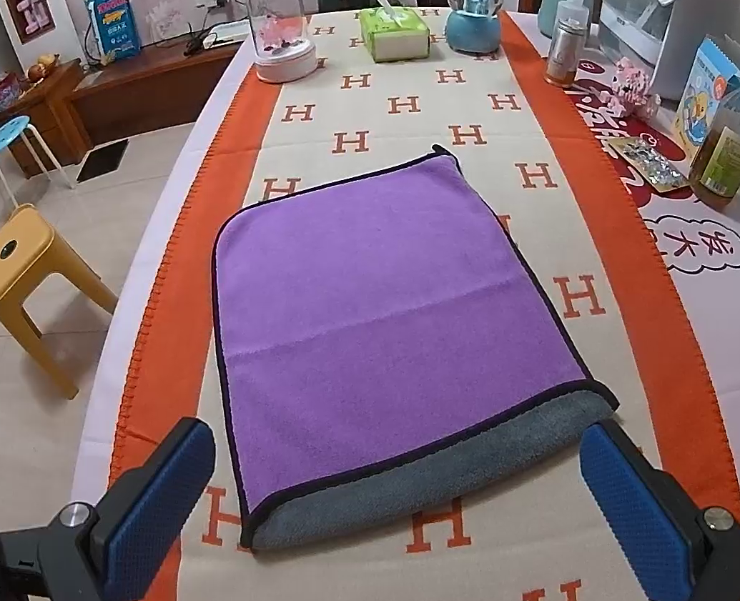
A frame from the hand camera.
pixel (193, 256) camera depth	44.0 cm.
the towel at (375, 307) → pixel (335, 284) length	4.4 cm.
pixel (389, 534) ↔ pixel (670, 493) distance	24.7 cm.
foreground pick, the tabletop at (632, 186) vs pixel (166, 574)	Pixel (166, 574).
